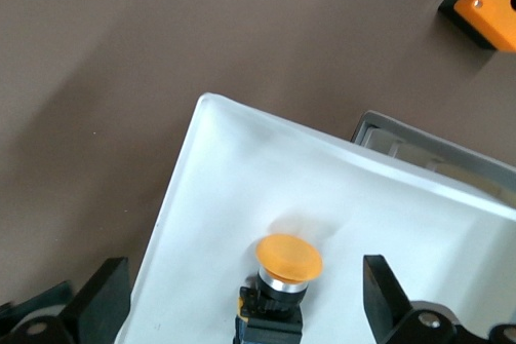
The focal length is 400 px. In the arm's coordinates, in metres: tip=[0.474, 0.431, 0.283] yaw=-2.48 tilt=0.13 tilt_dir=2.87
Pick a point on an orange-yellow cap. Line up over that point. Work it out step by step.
Orange-yellow cap: at (288, 259)
Spot straight below the gripper: (243, 198)
Gap right in the image ≈ 0.025 m
Gap up in the image ≈ -0.032 m
Image right, in the arm's axes = (cos(yaw), sin(yaw)) = (cos(-2.48), sin(-2.48)) = (-0.789, -0.614)
Image up, in the arm's axes = (-sin(yaw), cos(yaw)) = (0.614, -0.789)
Move = gap right × image right + gap up × image up = 0.025 × (-0.789, -0.614) + (-0.032) × (0.614, -0.789) = (-0.039, 0.010) m
Goal = tip + move = (0.474, 0.431) + (-0.039, 0.010) = (0.435, 0.441) m
Distance to move = √((-0.039)² + 0.010²) = 0.040 m
Lined up before moving (within 0.02 m)? 0.040 ≥ 0.02, so no
